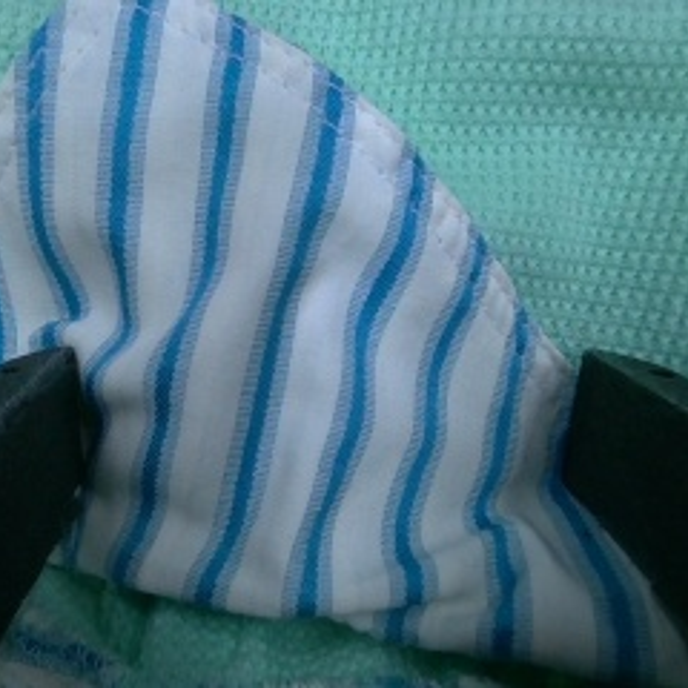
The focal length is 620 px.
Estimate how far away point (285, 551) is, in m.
0.091
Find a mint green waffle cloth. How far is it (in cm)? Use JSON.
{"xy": [591, 113], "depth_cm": 9.8}
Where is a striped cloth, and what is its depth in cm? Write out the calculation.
Location: (199, 225)
Edges: (214, 607), (312, 62)
Size in pixels = sqrt((312 - 214)^2 + (607 - 62)^2) = 554 px
Real size ≈ 8.0 cm
Depth = focal length * real size / size in pixels = 620 * 8.0 / 554 = 9.0 cm
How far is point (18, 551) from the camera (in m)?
0.074
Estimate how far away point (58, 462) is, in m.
0.086
